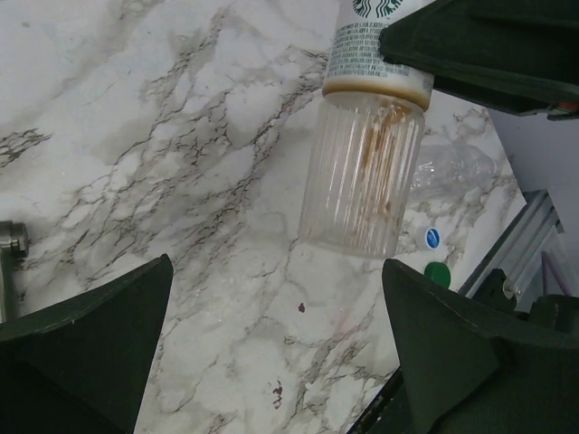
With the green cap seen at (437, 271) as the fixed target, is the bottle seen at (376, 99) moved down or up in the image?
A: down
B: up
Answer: A
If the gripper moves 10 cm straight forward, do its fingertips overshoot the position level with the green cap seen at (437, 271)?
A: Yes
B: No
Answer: B
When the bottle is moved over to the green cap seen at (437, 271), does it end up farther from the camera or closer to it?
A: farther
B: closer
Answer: A
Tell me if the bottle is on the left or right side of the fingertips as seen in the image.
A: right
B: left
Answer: A
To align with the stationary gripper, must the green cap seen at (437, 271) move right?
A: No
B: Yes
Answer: A
